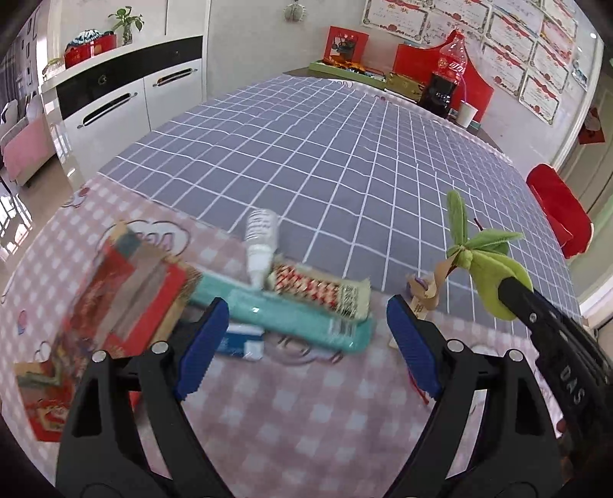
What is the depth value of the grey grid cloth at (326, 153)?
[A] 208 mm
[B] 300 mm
B
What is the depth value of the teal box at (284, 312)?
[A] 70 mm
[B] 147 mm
B
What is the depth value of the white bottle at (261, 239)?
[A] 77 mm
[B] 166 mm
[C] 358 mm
B
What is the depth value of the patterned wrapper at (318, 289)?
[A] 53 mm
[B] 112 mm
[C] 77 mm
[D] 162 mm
D
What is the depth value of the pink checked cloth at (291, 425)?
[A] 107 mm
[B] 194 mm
A
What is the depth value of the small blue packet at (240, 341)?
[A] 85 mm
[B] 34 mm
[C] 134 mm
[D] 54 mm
C
